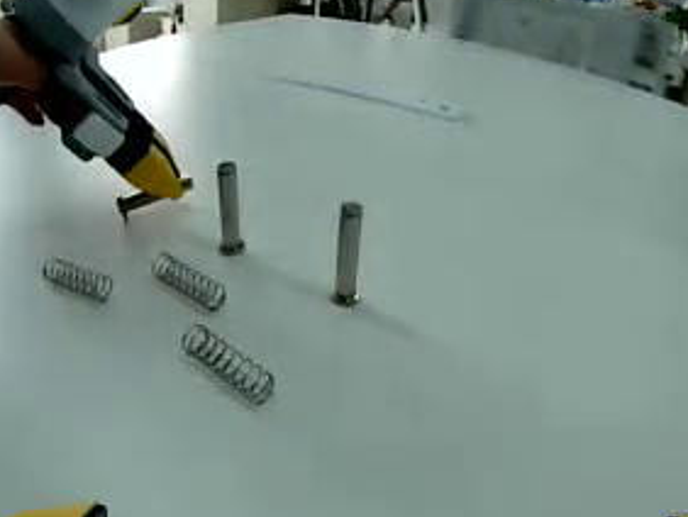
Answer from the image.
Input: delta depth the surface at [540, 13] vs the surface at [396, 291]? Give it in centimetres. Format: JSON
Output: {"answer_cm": 72.6}
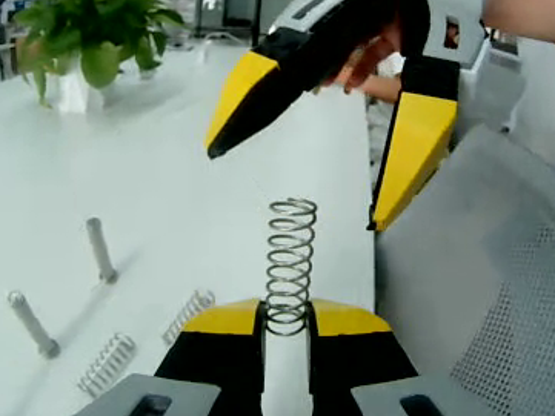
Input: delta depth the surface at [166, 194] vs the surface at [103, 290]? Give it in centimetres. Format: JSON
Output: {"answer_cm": 12.8}
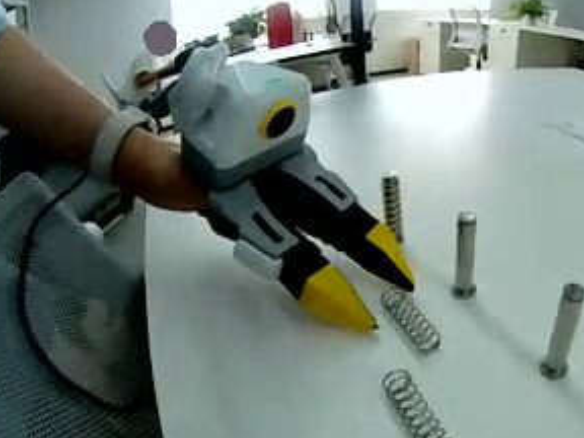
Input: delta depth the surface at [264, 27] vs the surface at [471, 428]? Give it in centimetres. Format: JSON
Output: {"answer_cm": 324.5}
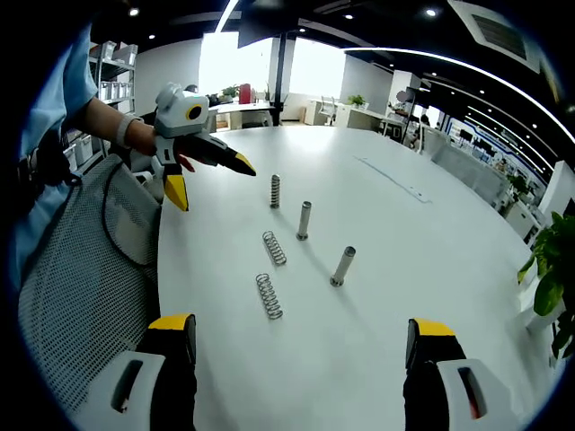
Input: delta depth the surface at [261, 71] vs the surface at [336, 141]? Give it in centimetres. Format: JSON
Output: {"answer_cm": 240.1}
